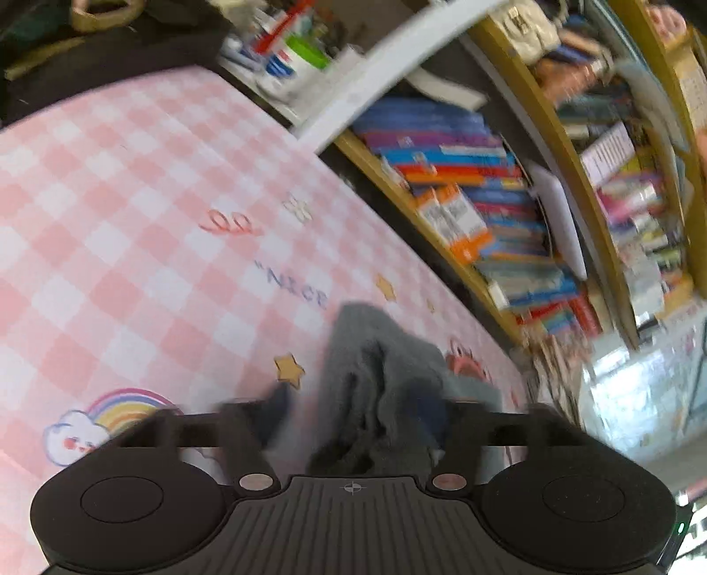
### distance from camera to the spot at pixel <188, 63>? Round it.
31 cm

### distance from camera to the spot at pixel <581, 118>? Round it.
41 cm

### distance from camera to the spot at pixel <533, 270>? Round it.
64 cm

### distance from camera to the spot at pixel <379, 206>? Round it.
57 cm

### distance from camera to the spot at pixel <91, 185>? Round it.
16 cm

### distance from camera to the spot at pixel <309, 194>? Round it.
38 cm

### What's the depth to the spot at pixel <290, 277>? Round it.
28 cm

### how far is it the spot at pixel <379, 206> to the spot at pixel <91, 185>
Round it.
48 cm

